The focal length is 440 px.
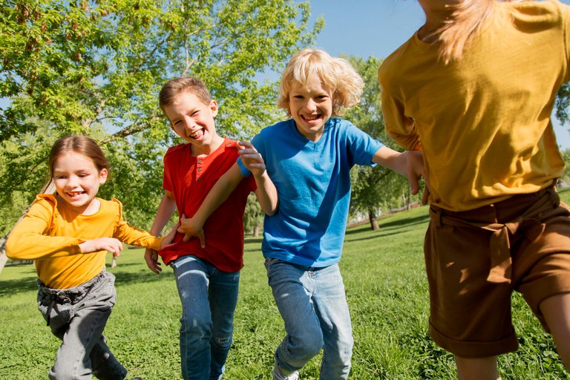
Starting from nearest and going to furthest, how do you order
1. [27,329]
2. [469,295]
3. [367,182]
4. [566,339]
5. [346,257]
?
[566,339], [469,295], [27,329], [346,257], [367,182]

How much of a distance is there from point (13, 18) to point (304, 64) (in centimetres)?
1062

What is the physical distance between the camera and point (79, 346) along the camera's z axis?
10.0 feet

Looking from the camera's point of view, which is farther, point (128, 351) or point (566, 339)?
point (128, 351)

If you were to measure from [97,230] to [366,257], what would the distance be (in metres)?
11.2

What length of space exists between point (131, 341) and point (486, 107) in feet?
16.9

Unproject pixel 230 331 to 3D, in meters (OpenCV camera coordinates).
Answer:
(-0.43, 1.12, 3.47)

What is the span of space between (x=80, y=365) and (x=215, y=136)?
75.3 inches

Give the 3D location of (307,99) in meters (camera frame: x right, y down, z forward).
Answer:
(0.15, -0.60, 2.92)

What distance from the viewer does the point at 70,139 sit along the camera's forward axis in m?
3.33

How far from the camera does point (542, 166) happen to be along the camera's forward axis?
6.66 feet

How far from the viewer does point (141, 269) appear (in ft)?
80.9

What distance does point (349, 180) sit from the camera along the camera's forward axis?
10.1ft

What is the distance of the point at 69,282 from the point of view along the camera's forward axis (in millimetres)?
3266

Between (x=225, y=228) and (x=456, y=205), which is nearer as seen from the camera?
(x=456, y=205)

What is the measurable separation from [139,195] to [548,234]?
14.3m

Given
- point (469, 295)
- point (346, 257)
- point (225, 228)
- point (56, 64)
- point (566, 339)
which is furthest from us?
point (346, 257)

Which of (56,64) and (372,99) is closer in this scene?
(56,64)

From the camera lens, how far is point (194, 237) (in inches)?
129

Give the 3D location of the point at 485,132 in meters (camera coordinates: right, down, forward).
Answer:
(0.90, -0.26, 1.97)

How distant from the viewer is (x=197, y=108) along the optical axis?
11.1ft

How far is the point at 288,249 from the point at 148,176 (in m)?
13.3

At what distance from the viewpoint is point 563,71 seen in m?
1.93
